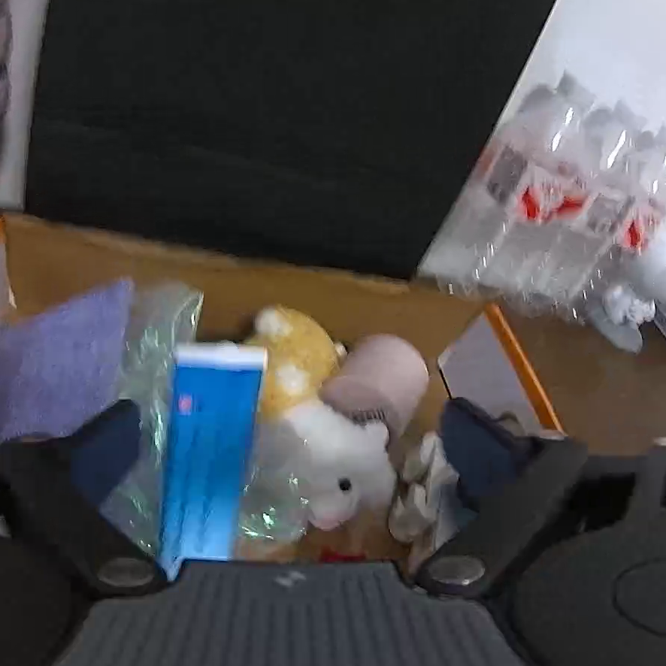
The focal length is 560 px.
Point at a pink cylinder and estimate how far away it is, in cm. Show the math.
Pixel: (386, 372)
Edge pixels: (344, 360), (420, 402)
Span in pixels = √((420 − 344)² + (402 − 360)²) = 87 px
Actual span ≈ 5.3 cm
Depth = focal length × actual span ÷ span in pixels = 560 × 5.3 ÷ 87 = 34.1 cm
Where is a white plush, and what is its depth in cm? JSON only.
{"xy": [343, 453], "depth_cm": 27.3}
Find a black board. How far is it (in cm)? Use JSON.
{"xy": [299, 25], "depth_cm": 26.4}
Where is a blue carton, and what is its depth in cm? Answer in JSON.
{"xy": [213, 453], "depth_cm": 24.6}
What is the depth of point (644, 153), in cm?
45.7
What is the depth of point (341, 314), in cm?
36.9
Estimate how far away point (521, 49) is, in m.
0.28
